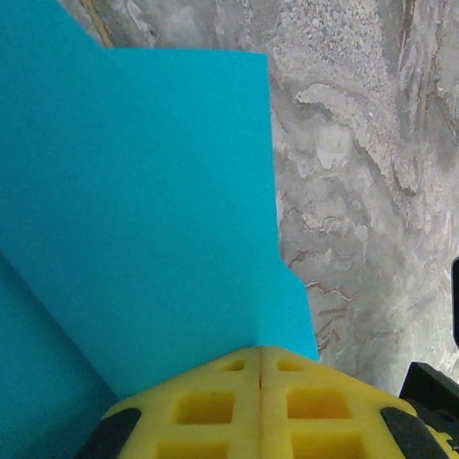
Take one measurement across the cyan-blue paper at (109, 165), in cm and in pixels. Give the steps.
True span ~ 6.2 cm
Endpoints: (87, 37), (147, 386)
Apparent span = sqrt((147 - 87)**2 + (386 - 37)**2) = 354 px
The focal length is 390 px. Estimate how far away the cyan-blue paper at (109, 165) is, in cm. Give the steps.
Distance = focal length * true span / apparent span = 390 * 6.2 / 354 = 6.8 cm
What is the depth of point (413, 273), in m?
0.216
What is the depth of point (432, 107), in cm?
20.7
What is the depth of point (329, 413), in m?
0.071
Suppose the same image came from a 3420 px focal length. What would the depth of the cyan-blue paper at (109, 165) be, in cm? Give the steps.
Distance = focal length * true span / apparent span = 3420 * 6.2 / 354 = 59.9 cm
